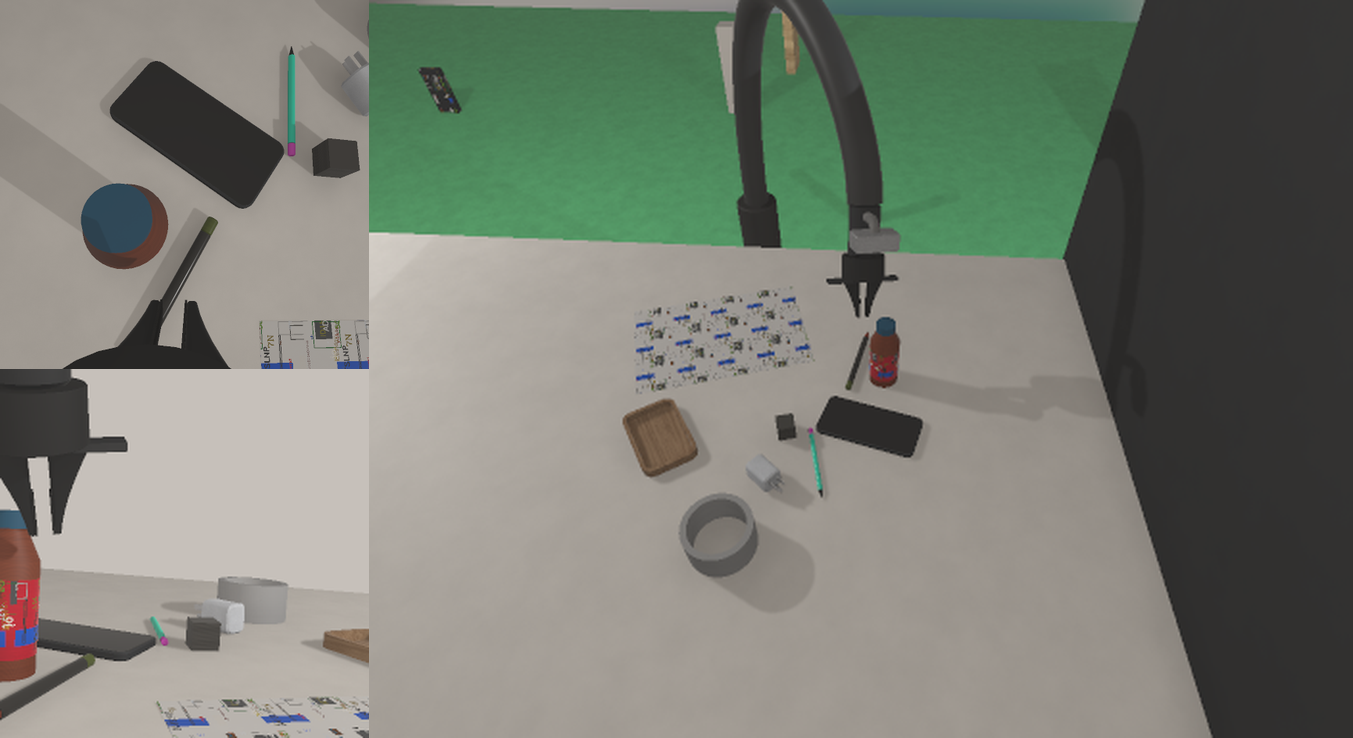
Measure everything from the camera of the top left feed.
> Can you tell if the pen near [188, 266] is more than 10 centimetres away from the camera?
yes
> Quick one: the spot at pixel [84, 307] or the bottle near [123, 225], which is farther out from the camera?
spot at pixel [84, 307]
> Measure the block near [335, 158] to the spot at pixel [309, 187], straight line. (in cm) Just the number.
3.6
> How far is the bottle near [123, 225] to the phone near [198, 134]? (in cm) Just the number.
15.4
> how far is the pen near [188, 266] from the spot at pixel [23, 306] in real life
(in cm) Just the number.
12.8
> how far is the spot at pixel [220, 303] from the spot at pixel [221, 194] in real life
(in cm) Just the number.
9.0
> What's the depth of the block near [335, 158] in this frame? (in cm) Just the number.
24.5
> dist the spot at pixel [168, 253] to the spot at pixel [58, 231]? (in cm) Just the number.
9.2
